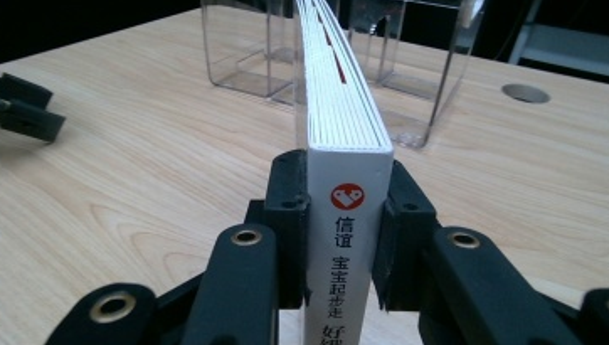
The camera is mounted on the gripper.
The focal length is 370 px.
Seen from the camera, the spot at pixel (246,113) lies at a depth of 35.5 cm.
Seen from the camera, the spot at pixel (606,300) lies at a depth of 5.8 cm.
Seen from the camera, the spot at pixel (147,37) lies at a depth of 52.8 cm.
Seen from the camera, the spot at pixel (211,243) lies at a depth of 22.6 cm.
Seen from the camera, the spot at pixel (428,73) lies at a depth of 44.5 cm.
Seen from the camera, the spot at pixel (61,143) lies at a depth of 30.8 cm.
